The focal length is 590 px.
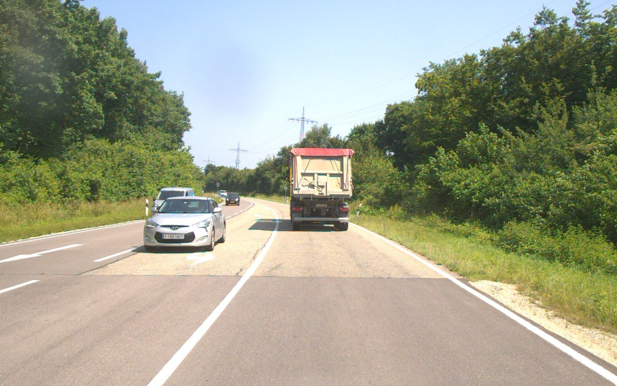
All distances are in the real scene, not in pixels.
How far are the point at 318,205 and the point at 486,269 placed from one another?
1368 cm

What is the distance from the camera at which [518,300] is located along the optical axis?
910cm

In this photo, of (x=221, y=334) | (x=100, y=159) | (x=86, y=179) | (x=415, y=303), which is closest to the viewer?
(x=221, y=334)

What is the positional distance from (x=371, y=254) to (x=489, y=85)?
28.2m

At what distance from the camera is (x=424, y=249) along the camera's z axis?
16.2m

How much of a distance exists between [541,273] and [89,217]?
26.5 metres

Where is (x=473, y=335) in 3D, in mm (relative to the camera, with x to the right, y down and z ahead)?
(1835, 1513, 6514)

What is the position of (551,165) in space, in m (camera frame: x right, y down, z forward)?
(9.37, -1.02, 22.50)

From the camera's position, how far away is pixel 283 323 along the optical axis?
7.11 meters

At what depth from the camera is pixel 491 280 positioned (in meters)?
11.1

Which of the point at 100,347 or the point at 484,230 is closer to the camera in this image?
the point at 100,347

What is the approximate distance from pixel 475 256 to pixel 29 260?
1024cm

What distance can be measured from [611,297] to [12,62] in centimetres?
3974

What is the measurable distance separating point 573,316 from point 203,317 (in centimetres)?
497

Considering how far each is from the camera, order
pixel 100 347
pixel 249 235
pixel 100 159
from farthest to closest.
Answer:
pixel 100 159, pixel 249 235, pixel 100 347

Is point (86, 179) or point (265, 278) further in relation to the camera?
point (86, 179)

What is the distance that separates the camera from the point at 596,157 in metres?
16.9

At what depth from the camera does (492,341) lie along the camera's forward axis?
20.6ft

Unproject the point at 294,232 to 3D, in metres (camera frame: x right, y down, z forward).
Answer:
(-0.57, 1.51, 24.03)

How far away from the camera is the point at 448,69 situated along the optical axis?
4219cm

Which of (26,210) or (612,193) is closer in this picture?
(612,193)

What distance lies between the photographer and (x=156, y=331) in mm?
6780

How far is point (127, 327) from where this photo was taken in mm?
6896
